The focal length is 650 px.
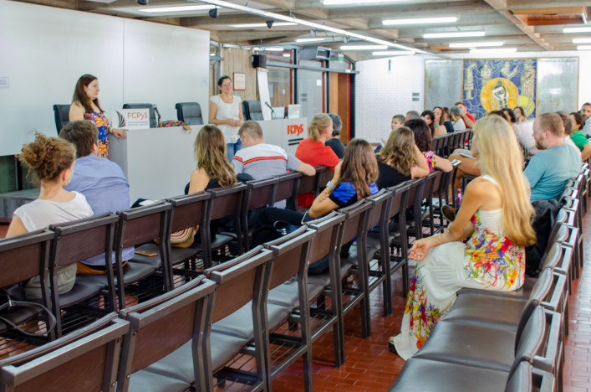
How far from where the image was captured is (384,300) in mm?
4468

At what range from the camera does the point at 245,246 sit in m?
4.60

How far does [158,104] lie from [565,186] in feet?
25.2

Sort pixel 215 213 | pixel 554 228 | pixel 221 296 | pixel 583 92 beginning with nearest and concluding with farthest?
1. pixel 221 296
2. pixel 554 228
3. pixel 215 213
4. pixel 583 92

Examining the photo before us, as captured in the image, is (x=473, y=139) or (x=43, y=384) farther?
(x=473, y=139)

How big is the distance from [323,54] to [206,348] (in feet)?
54.4

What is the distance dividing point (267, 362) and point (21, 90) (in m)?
6.84

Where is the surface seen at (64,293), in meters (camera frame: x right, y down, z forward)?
(-1.18, 0.50, 3.30)

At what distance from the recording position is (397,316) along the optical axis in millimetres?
4465

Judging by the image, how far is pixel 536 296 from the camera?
2.08 meters

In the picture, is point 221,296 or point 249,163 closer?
point 221,296

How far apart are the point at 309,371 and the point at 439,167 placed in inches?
121

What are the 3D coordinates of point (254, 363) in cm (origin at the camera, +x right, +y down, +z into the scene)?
(-23, 92, 364)

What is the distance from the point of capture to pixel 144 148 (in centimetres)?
785

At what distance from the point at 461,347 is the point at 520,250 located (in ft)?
3.45

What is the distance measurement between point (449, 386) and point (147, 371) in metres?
1.05

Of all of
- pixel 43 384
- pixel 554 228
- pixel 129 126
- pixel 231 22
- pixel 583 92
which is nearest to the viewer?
pixel 43 384

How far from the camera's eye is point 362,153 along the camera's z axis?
4.04 meters

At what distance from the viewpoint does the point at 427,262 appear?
3654 mm

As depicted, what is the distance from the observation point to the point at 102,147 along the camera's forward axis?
260 inches

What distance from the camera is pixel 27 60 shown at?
8356 millimetres

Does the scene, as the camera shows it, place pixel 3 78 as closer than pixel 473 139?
No

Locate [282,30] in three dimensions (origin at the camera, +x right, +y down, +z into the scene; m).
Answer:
(-0.30, -3.68, 14.41)
